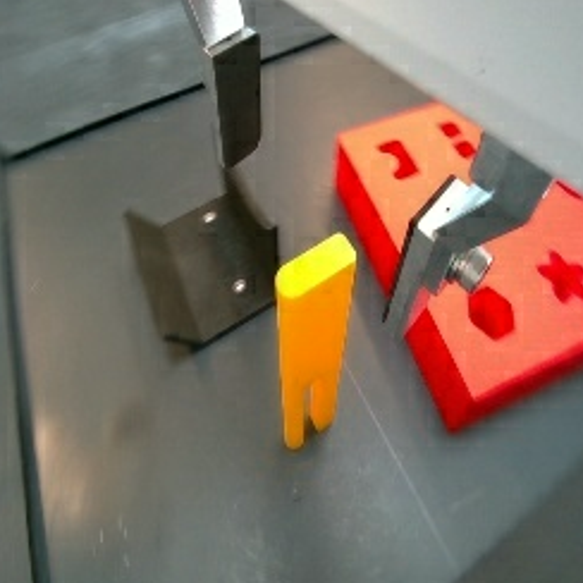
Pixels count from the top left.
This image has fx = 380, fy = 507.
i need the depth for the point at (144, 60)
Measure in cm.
I'd estimate 47.7 centimetres.
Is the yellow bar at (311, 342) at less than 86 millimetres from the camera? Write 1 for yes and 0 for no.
0
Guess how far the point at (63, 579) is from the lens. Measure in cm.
24.8 centimetres or so.
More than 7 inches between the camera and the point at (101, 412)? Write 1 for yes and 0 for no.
1
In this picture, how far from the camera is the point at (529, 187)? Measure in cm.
8.6 centimetres.
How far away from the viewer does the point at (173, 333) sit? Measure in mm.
The point at (173, 333) sits about 296 millimetres away.
